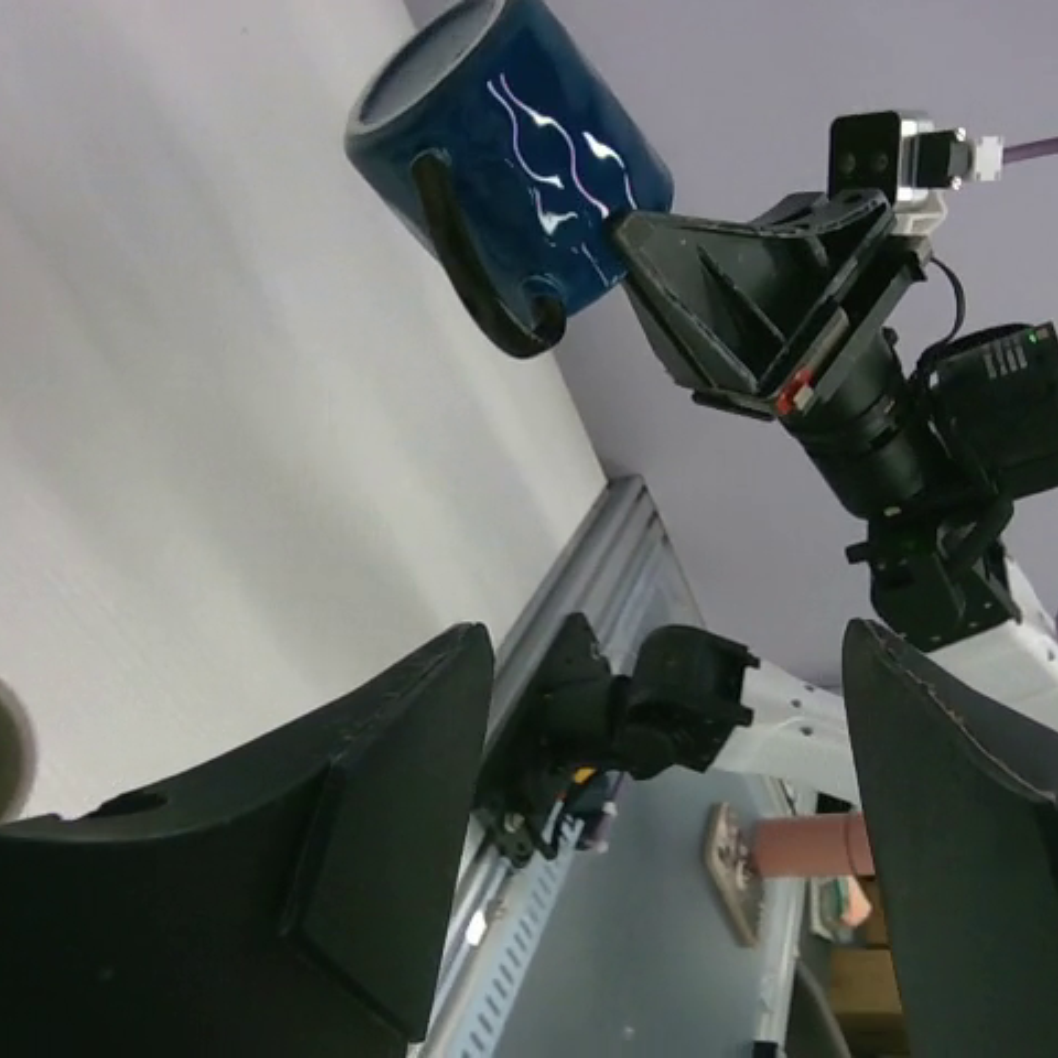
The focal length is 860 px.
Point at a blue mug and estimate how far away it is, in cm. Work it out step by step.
Pixel: (486, 133)
Opposite edges: (422, 238), (610, 92)
Size in pixels = √((610 - 422)² + (238 - 92)²) = 238 px
Actual size ≈ 8.2 cm
Depth = focal length × actual size / size in pixels = 860 × 8.2 / 238 = 29.6 cm
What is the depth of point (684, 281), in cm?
31.6
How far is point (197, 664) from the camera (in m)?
0.378
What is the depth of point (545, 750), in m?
0.591
